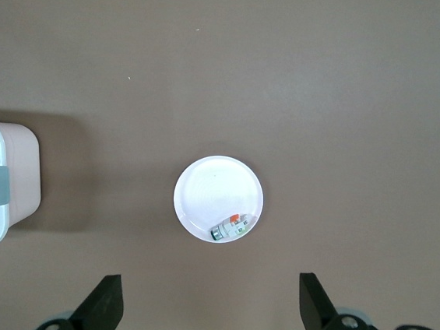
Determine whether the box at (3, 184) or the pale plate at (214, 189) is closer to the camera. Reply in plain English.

The nearer to the camera, of the box at (3, 184) and the pale plate at (214, 189), is the box.

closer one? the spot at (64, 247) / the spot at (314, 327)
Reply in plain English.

Looking at the spot at (64, 247) and the spot at (314, 327), what sits nearer the lens is the spot at (314, 327).

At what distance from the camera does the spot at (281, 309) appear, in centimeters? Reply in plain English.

The camera depth at the spot at (281, 309) is 66.1 centimetres.

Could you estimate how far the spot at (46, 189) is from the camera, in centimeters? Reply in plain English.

From the lens, the spot at (46, 189) is about 65.5 centimetres away.

